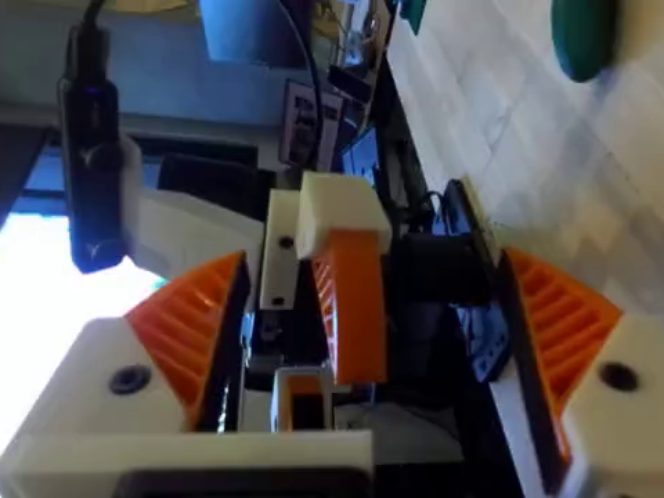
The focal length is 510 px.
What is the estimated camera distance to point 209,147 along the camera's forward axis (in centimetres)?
335.9

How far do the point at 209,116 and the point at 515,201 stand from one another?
10.286 ft

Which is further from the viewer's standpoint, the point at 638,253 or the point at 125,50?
the point at 125,50

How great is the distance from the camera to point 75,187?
0.30m

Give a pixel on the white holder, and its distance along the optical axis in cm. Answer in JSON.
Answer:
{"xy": [339, 208], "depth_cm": 21.7}

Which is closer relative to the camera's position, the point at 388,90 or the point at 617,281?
the point at 617,281

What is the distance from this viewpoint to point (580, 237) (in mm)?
308

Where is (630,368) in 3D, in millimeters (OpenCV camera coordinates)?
(56, 23, 93)

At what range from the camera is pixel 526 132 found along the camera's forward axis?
380 millimetres

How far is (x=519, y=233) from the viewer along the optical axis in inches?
15.12

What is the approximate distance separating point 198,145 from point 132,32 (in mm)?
749

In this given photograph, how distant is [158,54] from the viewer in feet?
9.87

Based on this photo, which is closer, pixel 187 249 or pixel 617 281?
pixel 617 281

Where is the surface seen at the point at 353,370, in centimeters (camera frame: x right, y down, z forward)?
(0.8, 4.4, 18.5)

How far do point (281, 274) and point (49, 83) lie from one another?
3431 millimetres

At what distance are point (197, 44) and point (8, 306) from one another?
1784mm

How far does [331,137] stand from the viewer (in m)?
1.91

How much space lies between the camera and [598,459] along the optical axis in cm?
7.6
